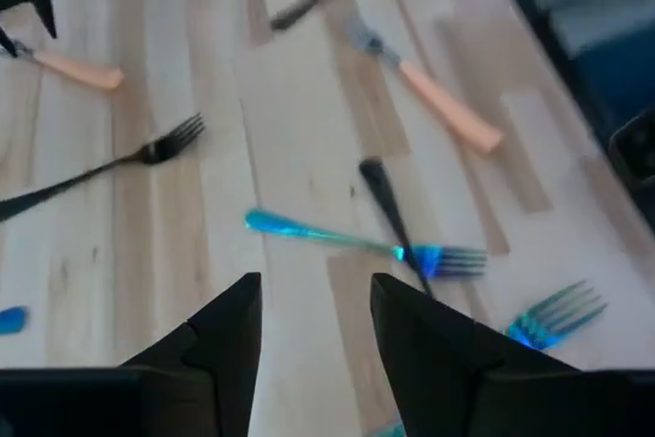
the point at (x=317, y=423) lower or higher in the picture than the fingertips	lower
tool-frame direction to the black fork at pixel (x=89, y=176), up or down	down
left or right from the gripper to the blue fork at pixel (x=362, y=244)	right
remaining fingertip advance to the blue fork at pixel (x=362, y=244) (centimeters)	17.6
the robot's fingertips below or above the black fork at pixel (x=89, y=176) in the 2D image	below
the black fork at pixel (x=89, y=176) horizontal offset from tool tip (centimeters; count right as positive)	-18.1
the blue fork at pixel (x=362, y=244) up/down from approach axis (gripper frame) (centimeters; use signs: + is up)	-6.2
